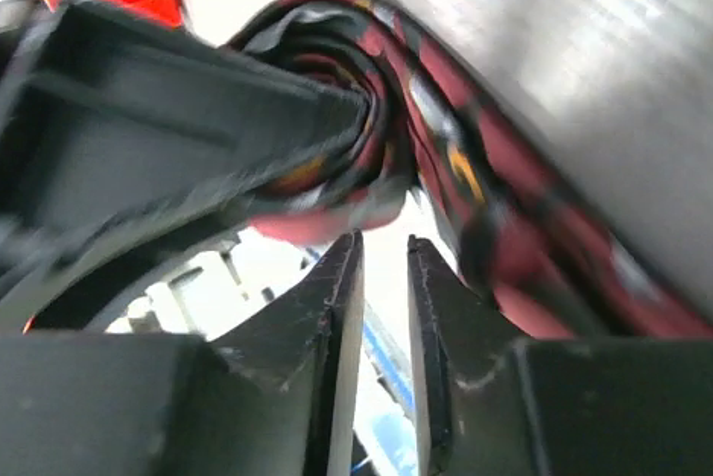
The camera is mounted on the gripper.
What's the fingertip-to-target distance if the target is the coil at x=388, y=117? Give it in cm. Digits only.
3.4
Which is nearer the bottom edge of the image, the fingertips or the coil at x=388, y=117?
the fingertips
